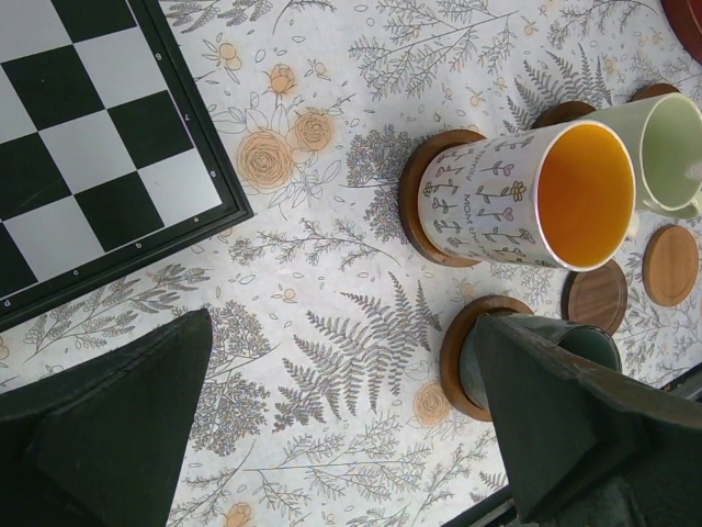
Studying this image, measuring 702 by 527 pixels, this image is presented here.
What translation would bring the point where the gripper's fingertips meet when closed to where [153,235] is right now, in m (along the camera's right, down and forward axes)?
(-0.112, -0.036, 0.123)

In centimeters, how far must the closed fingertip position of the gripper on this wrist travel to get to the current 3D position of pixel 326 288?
19.6

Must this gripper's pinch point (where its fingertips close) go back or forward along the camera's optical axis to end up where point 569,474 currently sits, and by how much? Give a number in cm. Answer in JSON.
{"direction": "back", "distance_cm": 5.9}

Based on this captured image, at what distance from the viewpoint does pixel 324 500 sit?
0.356 m

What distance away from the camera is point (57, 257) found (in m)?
0.252

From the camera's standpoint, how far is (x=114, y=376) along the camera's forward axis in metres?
0.090

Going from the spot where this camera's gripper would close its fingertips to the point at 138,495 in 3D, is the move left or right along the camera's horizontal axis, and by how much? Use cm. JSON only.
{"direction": "left", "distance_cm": 4.3}

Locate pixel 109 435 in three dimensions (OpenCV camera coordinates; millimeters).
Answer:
(-45, 32, 86)

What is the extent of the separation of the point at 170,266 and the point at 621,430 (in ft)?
0.898

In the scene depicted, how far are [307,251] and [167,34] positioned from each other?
0.158 meters

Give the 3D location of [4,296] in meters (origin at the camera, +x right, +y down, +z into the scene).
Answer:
(-0.181, 0.017, 0.243)

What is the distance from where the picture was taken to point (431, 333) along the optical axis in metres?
0.387

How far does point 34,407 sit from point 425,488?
38.3 centimetres

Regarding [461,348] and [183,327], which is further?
[461,348]

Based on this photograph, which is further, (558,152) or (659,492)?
(558,152)

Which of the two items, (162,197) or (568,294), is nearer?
(162,197)

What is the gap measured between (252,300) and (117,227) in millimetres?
97

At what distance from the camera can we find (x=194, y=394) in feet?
0.441

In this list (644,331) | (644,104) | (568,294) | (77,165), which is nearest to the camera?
(77,165)

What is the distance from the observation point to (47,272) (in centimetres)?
25.1

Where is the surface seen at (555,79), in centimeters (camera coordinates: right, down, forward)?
(18.5, -16.6, 42.6)

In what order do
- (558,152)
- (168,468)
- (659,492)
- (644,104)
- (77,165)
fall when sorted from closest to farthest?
(659,492) < (168,468) < (77,165) < (558,152) < (644,104)

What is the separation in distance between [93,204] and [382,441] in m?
0.268

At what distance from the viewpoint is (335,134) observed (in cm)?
33.8

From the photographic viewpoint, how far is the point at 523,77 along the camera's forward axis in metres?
0.409

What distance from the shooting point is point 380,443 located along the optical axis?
0.374 m

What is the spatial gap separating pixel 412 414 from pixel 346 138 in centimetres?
22.5
